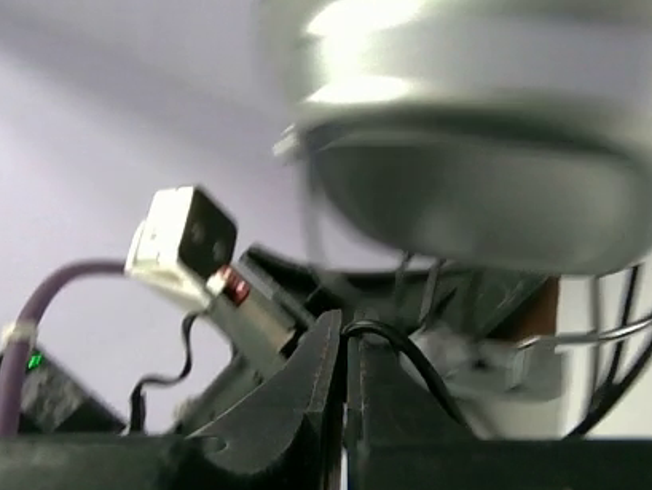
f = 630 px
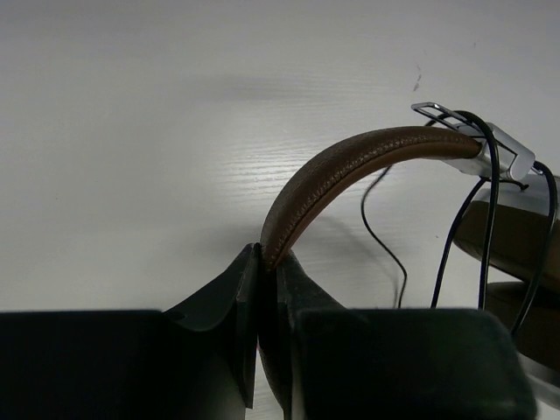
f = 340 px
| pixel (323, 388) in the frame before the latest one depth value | 9.7 cm |
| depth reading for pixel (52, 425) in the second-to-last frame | 23.5 cm |
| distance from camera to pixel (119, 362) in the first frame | 73.5 cm |
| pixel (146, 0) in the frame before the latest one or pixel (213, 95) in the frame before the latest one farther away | pixel (213, 95) in the frame before the latest one |
